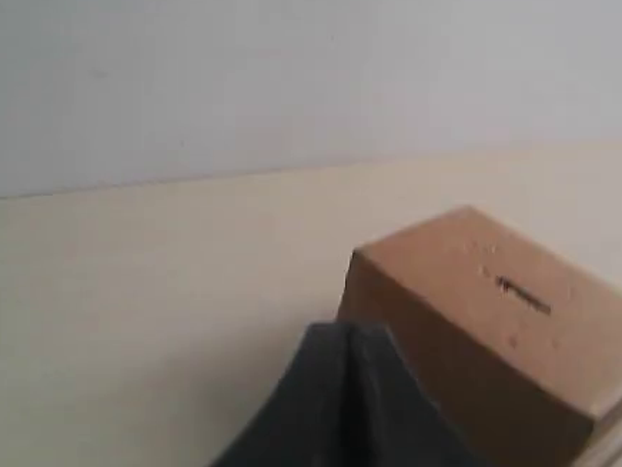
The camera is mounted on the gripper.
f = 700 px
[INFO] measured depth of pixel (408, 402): 9.0 cm
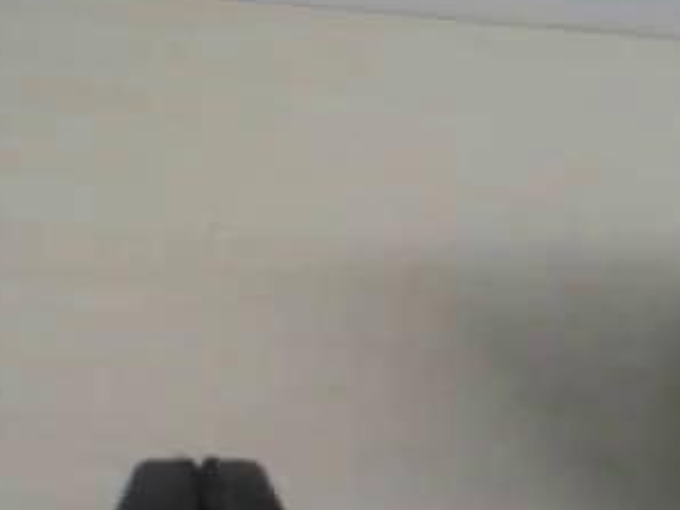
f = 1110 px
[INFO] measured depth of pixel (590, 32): 72.7 cm
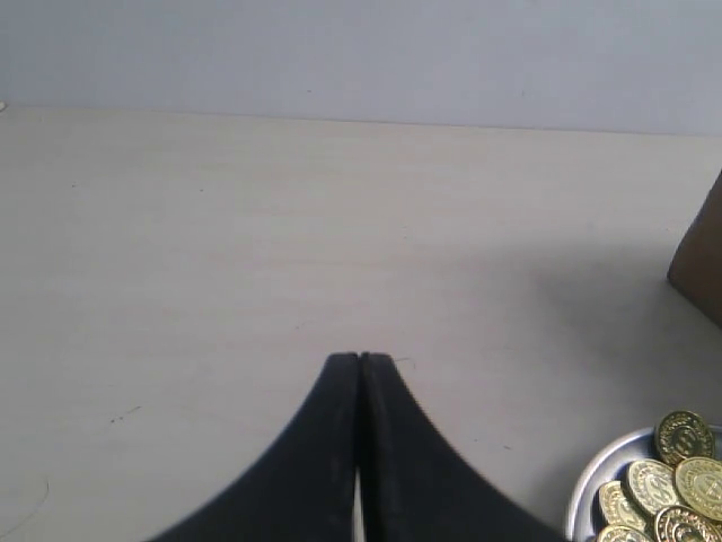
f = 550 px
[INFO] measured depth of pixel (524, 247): 47.3 cm
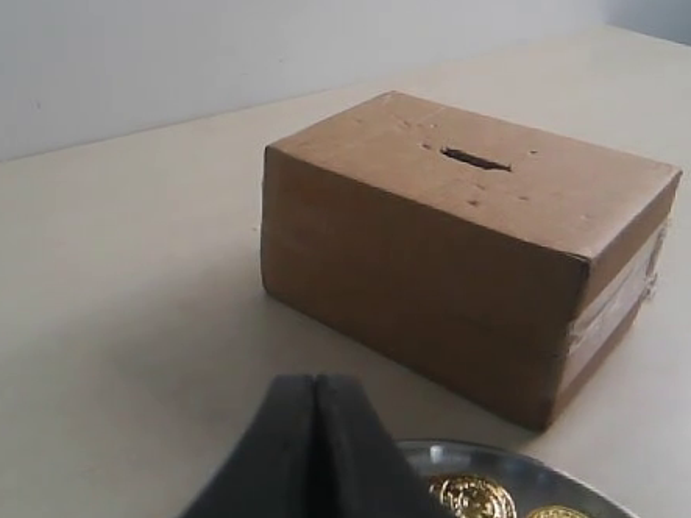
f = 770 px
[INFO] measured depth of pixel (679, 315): 49.3 cm
